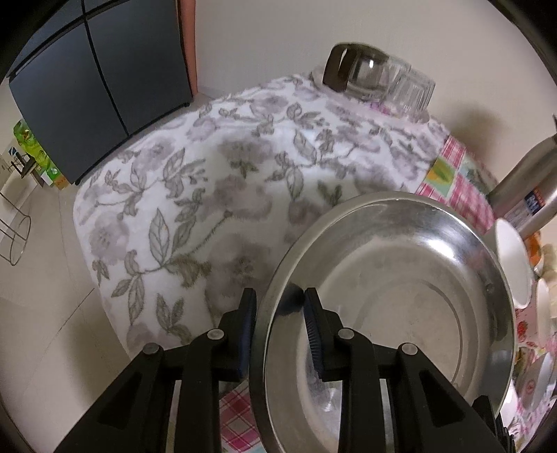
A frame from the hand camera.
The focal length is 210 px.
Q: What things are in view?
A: In view are a metal bowl, a black gripper, floral cloths, white cups, metal containers, a dark cabinet and part of a wire basket.
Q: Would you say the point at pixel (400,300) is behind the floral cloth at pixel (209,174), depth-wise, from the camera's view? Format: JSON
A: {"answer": false}
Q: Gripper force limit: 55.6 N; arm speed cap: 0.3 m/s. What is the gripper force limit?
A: The gripper force limit is 55.6 N.
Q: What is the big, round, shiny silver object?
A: It is a metal bowl.
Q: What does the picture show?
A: Black gripper fingers are at a large shiny metal bowl on a table covered with floral cloth, with cups and other metal items nearby.
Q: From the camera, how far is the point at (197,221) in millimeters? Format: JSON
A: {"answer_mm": 198}
